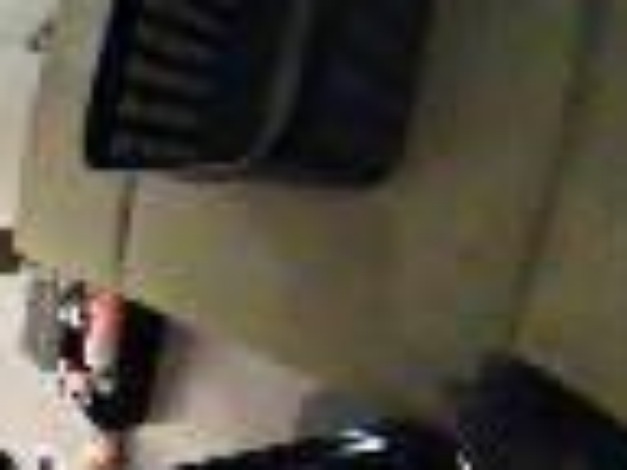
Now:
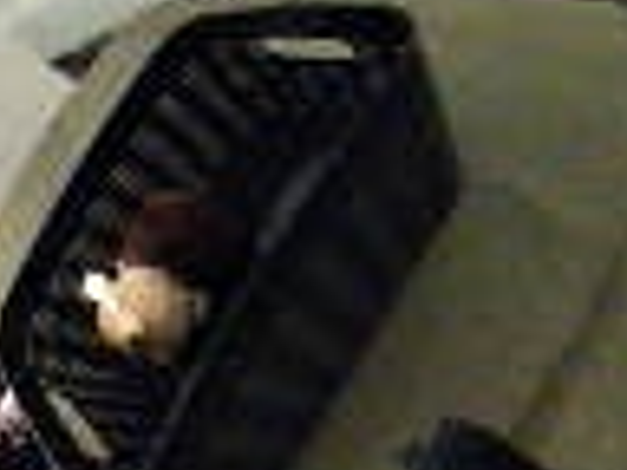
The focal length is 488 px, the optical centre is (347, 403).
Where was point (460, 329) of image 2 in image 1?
out of view
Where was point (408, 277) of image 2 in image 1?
out of view
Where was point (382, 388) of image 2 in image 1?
[459, 38]
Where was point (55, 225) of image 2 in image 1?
[111, 49]
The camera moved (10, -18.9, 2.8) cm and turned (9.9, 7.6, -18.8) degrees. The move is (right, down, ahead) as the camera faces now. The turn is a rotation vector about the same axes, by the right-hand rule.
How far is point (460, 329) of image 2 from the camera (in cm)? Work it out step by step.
Same point in image 1: out of view, so can't triangulate
Depth by eye ≈ 35.0 cm
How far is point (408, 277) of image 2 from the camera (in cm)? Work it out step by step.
Same point in image 1: out of view, so can't triangulate
Depth by eye ≈ 37.0 cm
